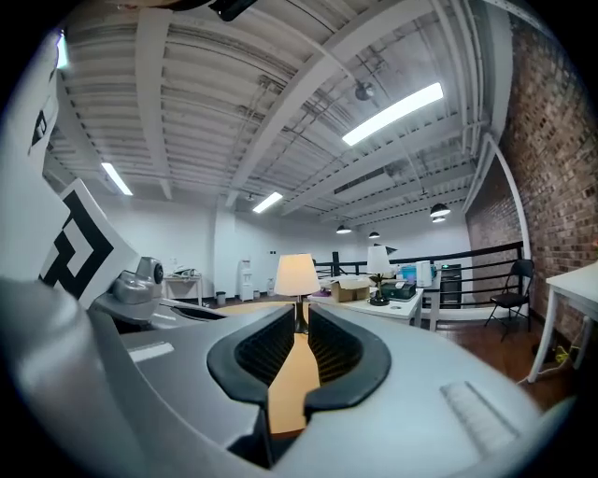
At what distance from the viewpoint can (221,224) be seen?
356.8 cm

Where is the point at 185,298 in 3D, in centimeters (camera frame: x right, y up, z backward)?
(-295.9, -164.2, -283.5)

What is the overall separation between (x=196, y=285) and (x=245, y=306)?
10.688ft

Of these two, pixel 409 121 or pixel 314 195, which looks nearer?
pixel 409 121

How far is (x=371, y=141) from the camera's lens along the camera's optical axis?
203.3 cm

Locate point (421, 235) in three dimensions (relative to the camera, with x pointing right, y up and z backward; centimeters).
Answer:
(398.2, -4.1, -379.6)

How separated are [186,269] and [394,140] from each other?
455.5 cm

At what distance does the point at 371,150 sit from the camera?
2261 mm

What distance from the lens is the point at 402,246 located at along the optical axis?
14.126ft

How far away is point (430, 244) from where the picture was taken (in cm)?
355.8

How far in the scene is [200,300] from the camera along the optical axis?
241.6cm

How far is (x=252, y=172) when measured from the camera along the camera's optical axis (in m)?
2.837

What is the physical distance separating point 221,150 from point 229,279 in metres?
3.117

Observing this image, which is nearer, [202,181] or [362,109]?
[362,109]

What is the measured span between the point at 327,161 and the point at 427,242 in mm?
4068

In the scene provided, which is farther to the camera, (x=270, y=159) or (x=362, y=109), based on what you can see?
(x=270, y=159)

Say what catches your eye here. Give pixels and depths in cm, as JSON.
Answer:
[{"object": "lamp", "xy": [296, 274], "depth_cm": 56.3}]

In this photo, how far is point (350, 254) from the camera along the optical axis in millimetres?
6165
